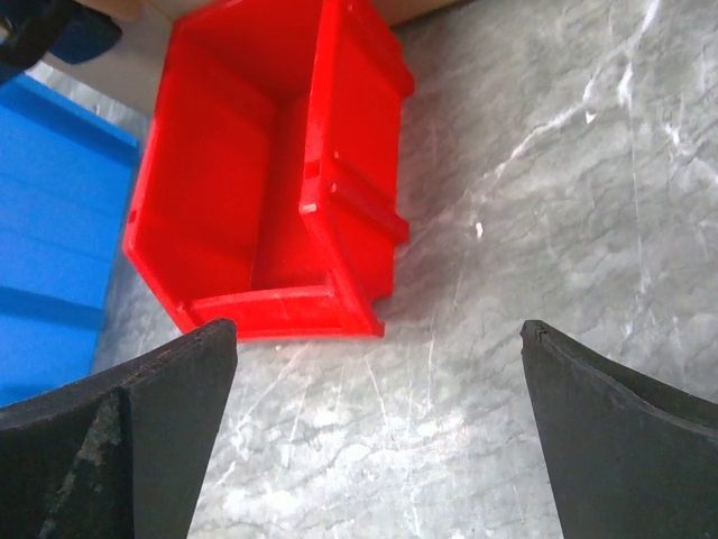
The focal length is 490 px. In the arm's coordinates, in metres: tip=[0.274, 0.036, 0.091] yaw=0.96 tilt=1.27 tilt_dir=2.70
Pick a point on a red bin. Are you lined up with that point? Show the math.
Red bin: at (265, 233)
Spot straight below the gripper: (473, 366)
Error right in the image ≈ -0.127 m
Error up in the image ≈ 0.091 m
Image right, in the arm's axes = (cos(yaw), sin(yaw)) = (cos(0.96), sin(0.96)) = (0.574, 0.819)
Image up, in the arm's axes = (-sin(yaw), cos(yaw)) = (-0.819, 0.574)
Move = error right · image right + error up · image up = -0.127 · (0.574, 0.819) + 0.091 · (-0.819, 0.574) = (-0.147, -0.052) m
Target = tip + move = (0.274, 0.036) + (-0.147, -0.052) = (0.127, -0.016) m
Distance to move = √((-0.147)² + (-0.052)²) = 0.156 m
Lined up (within 0.02 m)? 0.156 ≥ 0.02, so no
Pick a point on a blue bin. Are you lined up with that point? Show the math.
Blue bin: at (24, 167)
Spot straight below the gripper: (473, 366)
Error right in the image ≈ -0.279 m
Error up in the image ≈ 0.142 m
Image right, in the arm's axes = (cos(yaw), sin(yaw)) = (cos(0.96), sin(0.96)) = (0.574, 0.819)
Image up, in the arm's axes = (-sin(yaw), cos(yaw)) = (-0.819, 0.574)
Move = error right · image right + error up · image up = -0.279 · (0.574, 0.819) + 0.142 · (-0.819, 0.574) = (-0.276, -0.147) m
Target = tip + move = (0.274, 0.036) + (-0.276, -0.147) = (-0.002, -0.111) m
Distance to move = √((-0.276)² + (-0.147)²) = 0.313 m
Lined up (within 0.02 m)? 0.313 ≥ 0.02, so no
